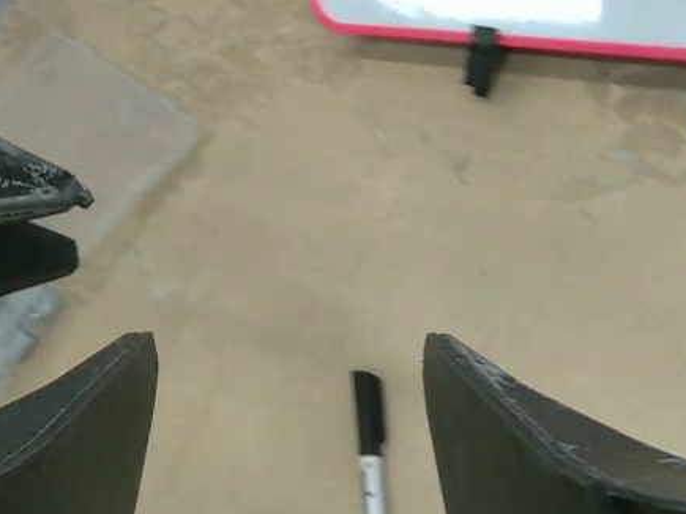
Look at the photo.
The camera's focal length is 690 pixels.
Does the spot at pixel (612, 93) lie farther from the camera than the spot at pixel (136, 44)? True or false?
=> false
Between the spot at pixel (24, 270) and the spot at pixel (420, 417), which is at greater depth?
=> the spot at pixel (420, 417)
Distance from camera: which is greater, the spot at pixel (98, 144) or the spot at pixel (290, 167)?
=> the spot at pixel (98, 144)
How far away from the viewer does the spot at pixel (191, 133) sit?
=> ~45.6 cm
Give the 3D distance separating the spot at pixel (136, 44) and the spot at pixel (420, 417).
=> ~35.6 cm
